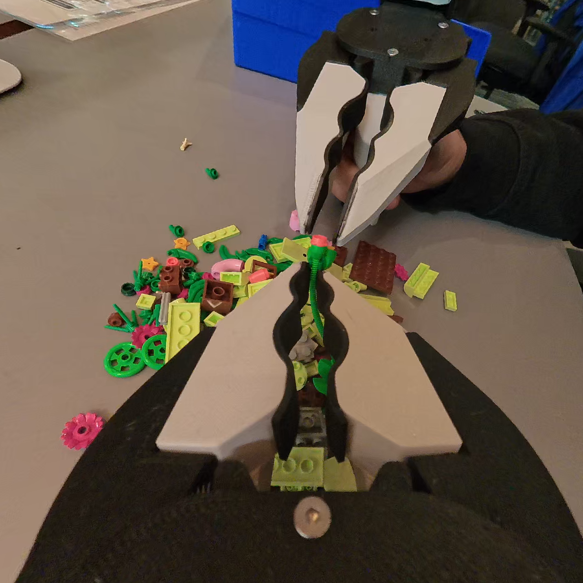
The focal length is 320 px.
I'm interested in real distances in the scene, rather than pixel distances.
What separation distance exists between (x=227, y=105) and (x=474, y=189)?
25.8cm

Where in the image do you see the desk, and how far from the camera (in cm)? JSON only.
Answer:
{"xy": [63, 169], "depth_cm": 24.0}

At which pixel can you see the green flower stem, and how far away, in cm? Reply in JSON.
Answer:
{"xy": [315, 291], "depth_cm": 12.5}

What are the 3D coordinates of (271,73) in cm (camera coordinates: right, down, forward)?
(-2.2, -26.1, 39.2)

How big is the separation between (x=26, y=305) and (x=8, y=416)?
2.30 inches

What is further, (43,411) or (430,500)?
(43,411)

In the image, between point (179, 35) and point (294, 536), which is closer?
point (294, 536)

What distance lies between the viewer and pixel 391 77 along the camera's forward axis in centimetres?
17.4

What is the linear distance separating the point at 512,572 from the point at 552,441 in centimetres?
20.3

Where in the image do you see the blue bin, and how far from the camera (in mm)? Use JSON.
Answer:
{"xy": [287, 6], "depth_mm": 334}

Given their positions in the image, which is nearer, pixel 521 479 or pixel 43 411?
pixel 521 479

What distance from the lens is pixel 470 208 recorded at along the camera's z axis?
30.1cm

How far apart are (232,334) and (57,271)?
15.2cm

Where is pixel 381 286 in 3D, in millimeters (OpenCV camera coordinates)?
(65, -4, 218)

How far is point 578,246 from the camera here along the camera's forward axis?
33.7cm

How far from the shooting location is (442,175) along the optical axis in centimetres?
25.0

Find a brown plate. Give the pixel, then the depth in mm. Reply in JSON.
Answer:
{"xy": [373, 265], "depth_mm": 232}

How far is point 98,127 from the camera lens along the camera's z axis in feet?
0.902

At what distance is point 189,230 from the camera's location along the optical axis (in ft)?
0.751

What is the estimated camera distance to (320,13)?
1.101 ft

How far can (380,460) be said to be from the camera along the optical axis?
0.215ft
